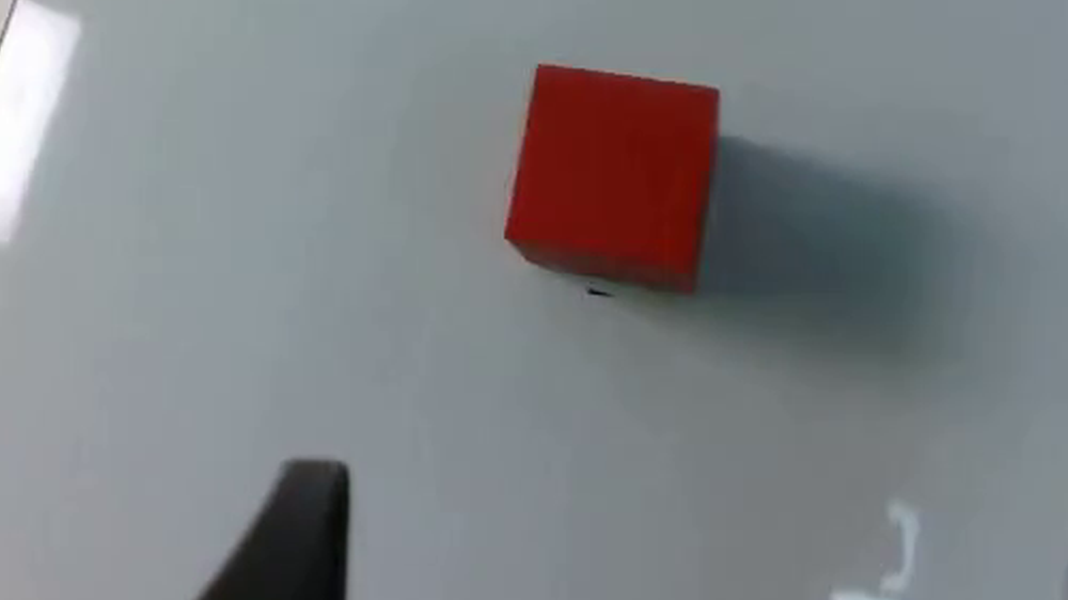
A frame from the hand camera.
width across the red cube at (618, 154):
4.9 cm
